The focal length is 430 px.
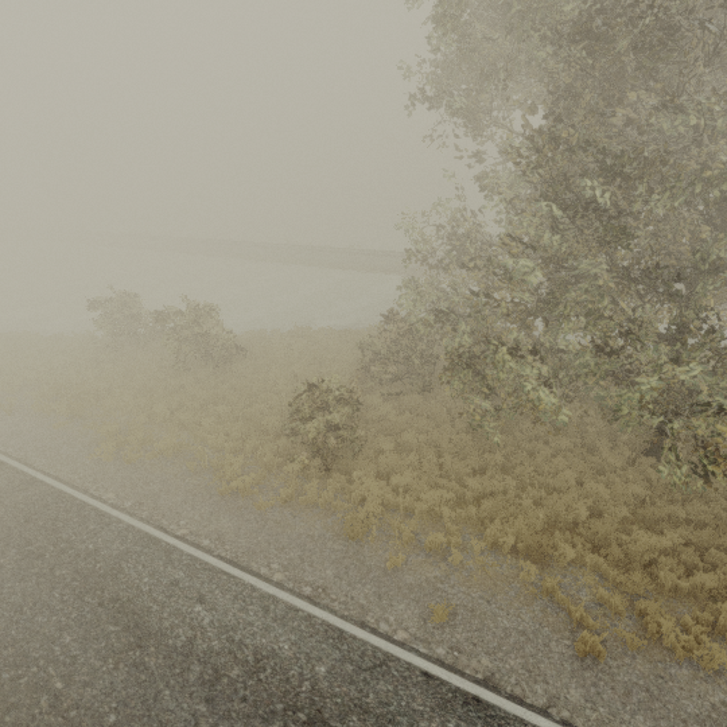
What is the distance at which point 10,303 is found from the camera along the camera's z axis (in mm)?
32460

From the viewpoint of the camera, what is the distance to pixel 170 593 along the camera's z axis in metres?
8.98

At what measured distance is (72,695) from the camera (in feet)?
23.6

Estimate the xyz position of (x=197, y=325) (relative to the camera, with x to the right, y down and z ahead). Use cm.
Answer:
(-725, -167, 1860)

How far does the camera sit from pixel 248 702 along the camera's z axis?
7.09 m

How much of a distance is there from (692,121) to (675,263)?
3193mm

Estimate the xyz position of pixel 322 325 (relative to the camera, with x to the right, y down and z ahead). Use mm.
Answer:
(-2434, -2238, 25143)

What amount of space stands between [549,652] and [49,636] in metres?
9.49

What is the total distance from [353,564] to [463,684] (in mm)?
3237

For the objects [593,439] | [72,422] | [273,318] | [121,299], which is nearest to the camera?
[593,439]

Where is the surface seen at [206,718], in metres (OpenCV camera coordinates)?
(-2.54, 5.73, 6.87)

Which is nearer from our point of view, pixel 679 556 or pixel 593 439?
pixel 679 556

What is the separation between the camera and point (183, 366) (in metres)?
19.4

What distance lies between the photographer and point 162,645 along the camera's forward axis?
7954 millimetres

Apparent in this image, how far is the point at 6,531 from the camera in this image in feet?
34.8

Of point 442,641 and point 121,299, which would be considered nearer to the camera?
point 442,641

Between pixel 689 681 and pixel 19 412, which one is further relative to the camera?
pixel 19 412

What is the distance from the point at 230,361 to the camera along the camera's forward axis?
61.1 feet

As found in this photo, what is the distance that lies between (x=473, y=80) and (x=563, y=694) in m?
14.1

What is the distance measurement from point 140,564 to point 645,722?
1003 centimetres

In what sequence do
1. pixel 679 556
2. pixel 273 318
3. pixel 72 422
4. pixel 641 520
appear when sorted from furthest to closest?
pixel 273 318 → pixel 72 422 → pixel 641 520 → pixel 679 556

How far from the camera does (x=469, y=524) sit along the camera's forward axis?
431 inches
